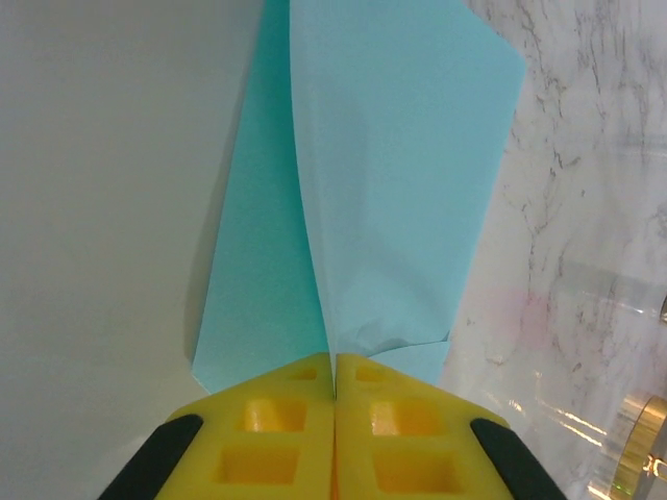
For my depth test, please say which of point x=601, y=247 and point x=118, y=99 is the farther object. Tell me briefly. My answer is point x=601, y=247.
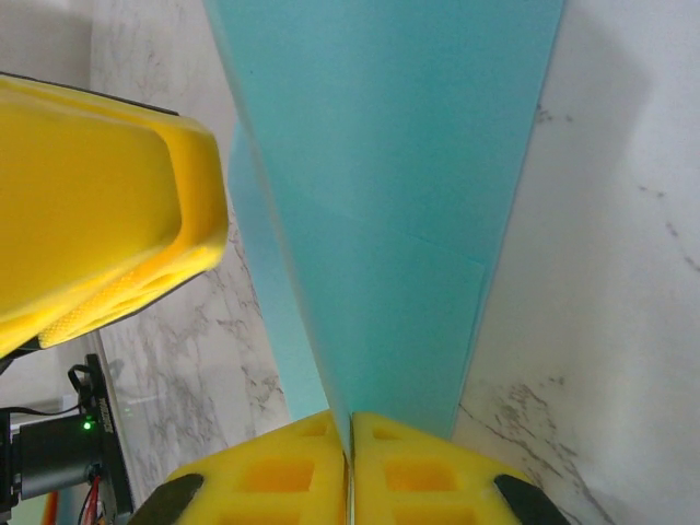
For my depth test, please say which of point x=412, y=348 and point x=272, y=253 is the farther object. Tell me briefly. My answer is point x=272, y=253.
